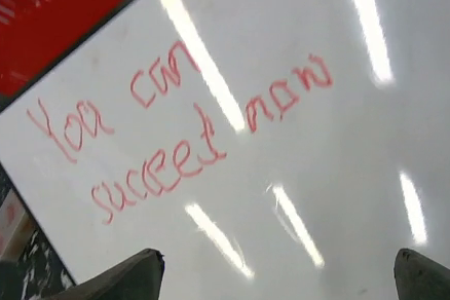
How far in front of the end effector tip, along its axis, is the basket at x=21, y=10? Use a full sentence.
Along the gripper's pointing direction, the basket at x=21, y=10 lies ahead of the fingertips by 27.7 cm.
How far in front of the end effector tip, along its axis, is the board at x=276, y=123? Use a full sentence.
Along the gripper's pointing direction, the board at x=276, y=123 lies ahead of the fingertips by 13.6 cm.
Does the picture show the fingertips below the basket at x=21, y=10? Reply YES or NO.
YES.
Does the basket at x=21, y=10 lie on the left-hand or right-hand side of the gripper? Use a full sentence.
The basket at x=21, y=10 lies to the gripper's left.
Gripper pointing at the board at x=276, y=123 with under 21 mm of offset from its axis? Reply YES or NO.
NO.
